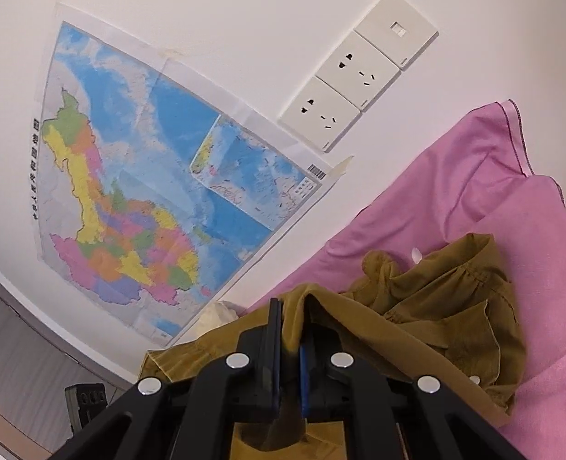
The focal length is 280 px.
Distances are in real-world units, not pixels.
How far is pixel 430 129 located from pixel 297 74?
205mm

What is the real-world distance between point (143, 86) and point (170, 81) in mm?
55

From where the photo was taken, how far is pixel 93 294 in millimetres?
843

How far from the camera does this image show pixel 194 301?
71.5 cm

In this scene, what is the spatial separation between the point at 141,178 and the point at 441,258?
51.9cm

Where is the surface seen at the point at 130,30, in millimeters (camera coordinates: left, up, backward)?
(245, 325, -320)

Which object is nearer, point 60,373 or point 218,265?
point 218,265

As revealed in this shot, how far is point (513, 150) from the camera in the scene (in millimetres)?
311

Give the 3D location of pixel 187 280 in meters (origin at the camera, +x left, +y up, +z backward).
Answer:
(0.236, -0.123, -0.661)

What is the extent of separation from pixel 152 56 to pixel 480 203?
546 mm

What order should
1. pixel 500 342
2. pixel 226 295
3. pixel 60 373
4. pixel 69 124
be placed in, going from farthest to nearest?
pixel 60 373, pixel 226 295, pixel 69 124, pixel 500 342

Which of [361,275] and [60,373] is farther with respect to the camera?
[60,373]

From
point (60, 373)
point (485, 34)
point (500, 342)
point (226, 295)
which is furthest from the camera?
point (60, 373)

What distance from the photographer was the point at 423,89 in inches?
12.69

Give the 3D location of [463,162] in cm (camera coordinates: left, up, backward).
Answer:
(-26.4, 10.1, -34.3)

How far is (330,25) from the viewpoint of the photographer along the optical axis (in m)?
0.30

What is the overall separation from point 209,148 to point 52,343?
1.70m

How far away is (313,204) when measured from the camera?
0.47 metres

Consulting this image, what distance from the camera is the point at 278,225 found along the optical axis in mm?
509

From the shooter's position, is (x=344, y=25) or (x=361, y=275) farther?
(x=361, y=275)

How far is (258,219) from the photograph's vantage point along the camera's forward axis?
1.671ft

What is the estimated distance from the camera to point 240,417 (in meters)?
0.07

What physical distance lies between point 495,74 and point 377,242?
0.34 meters
